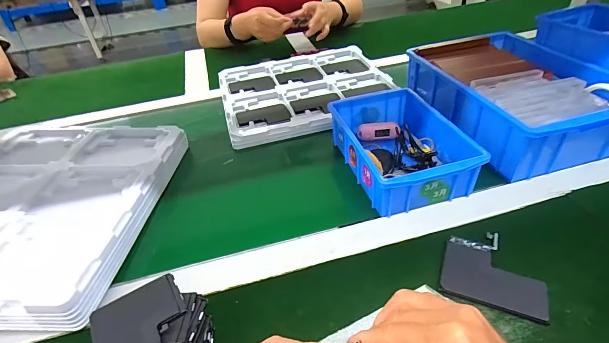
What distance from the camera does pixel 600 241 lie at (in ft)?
1.147

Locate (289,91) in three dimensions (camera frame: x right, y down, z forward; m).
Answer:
(-0.029, -0.150, 0.647)

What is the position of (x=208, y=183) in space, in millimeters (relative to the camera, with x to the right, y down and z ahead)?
(-139, 18, 500)

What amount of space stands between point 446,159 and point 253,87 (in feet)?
1.279

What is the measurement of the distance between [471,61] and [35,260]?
67.8 cm

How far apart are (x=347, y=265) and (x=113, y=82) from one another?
71.4cm

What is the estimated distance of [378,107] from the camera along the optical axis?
52.5 cm

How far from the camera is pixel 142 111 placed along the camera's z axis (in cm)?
66.3

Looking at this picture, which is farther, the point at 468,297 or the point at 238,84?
the point at 238,84

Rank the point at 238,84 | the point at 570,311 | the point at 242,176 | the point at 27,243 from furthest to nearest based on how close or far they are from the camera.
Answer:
the point at 238,84, the point at 242,176, the point at 27,243, the point at 570,311

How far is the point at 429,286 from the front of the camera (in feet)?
1.087

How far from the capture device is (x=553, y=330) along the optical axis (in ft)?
0.952

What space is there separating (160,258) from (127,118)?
332mm

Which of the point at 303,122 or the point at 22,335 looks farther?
the point at 303,122

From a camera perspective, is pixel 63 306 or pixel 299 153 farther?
pixel 299 153

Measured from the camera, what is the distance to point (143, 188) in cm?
43.0

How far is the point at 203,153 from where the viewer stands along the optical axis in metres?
0.540

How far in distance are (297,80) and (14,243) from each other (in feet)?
1.665

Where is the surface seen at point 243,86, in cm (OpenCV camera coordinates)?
(-12.3, -17.2, 69.7)

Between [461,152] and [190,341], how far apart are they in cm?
35.4

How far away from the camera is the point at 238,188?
506mm

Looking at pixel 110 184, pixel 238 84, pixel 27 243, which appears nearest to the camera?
pixel 27 243

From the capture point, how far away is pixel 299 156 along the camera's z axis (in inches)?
21.42
